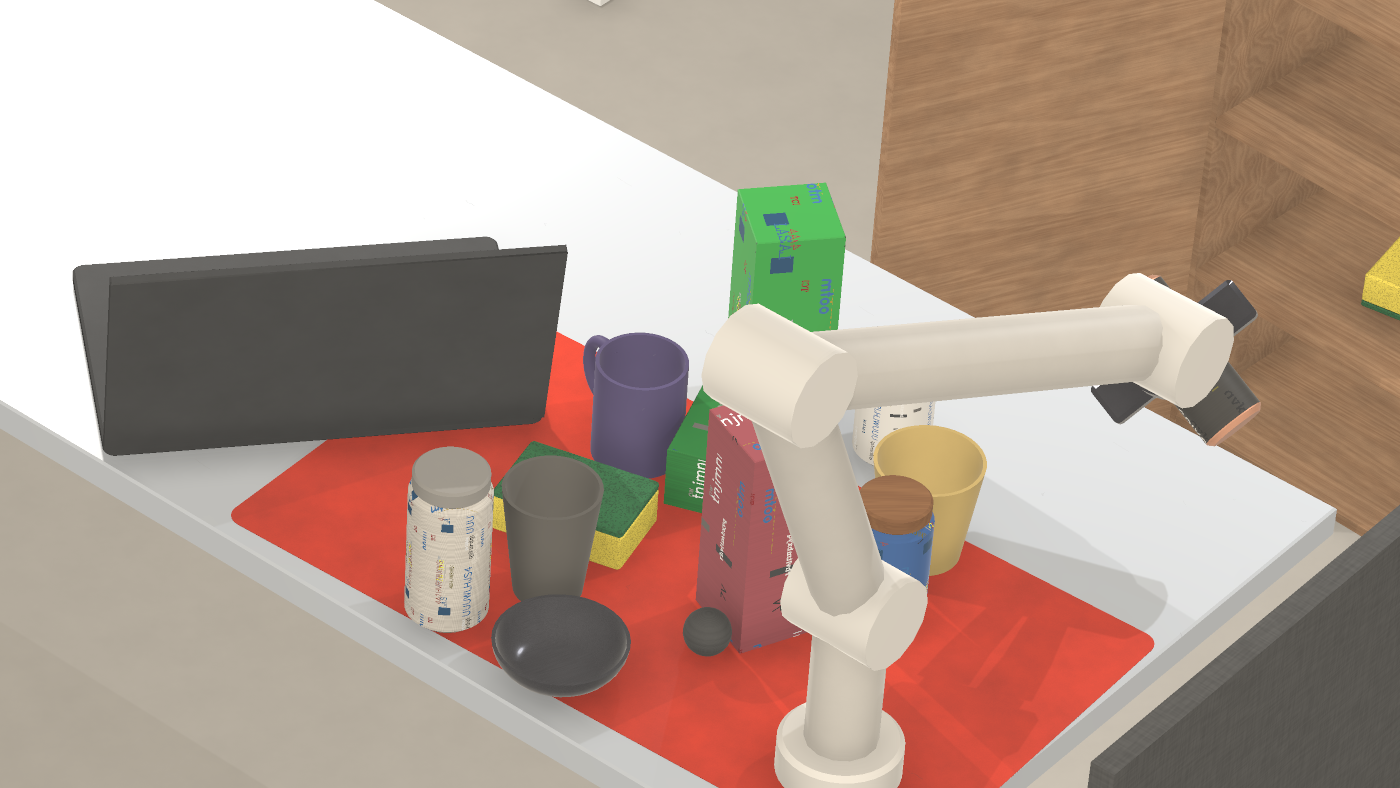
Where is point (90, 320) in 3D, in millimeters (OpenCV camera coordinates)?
(-492, -59, 4726)

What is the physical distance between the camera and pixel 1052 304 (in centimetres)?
557.8

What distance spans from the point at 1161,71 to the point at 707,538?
1.16 metres

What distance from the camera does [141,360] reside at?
451.4 cm

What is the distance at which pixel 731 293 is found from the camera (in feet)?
15.31

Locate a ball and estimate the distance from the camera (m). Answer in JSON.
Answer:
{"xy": [707, 631], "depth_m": 4.436}

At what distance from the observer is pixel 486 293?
451.9 centimetres

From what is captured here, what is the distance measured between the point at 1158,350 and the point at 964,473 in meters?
0.34

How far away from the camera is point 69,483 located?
5.58 meters

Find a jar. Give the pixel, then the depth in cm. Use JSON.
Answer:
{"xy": [449, 540], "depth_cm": 440.1}

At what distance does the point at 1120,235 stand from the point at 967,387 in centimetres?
146.2

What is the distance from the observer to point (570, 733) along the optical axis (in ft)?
14.38

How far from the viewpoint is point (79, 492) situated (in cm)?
556.7

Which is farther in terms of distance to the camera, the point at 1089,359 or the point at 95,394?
the point at 95,394

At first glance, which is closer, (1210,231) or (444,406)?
(444,406)

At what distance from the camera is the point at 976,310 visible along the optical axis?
553.9 cm

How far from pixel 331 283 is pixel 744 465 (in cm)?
36.0

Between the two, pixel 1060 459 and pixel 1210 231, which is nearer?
pixel 1060 459

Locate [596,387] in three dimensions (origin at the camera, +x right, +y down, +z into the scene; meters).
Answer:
(-0.081, -0.005, 4.600)
